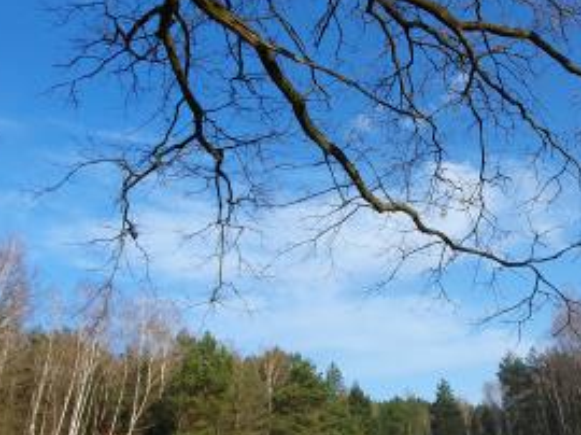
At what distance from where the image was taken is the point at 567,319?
390 centimetres

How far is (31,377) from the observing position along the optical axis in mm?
38561

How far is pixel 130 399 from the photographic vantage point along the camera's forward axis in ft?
155

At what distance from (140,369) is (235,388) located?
6696 mm

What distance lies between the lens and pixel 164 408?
45.8 meters

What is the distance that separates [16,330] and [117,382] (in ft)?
47.1

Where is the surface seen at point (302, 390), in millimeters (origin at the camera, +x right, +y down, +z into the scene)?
(1492, 14850, 54527)

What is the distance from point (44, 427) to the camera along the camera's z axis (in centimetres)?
4038

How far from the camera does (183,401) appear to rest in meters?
43.5

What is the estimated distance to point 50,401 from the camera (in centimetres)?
4064

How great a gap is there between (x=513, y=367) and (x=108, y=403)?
164ft

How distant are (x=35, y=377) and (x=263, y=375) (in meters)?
22.5

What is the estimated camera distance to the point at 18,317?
1228 inches

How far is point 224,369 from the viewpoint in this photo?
1746 inches

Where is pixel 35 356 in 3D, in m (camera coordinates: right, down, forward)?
(-14.49, 8.03, 39.32)

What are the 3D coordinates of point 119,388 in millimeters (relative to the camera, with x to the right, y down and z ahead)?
(-11355, 11738, 45659)

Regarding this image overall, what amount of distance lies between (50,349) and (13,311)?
9.37 metres
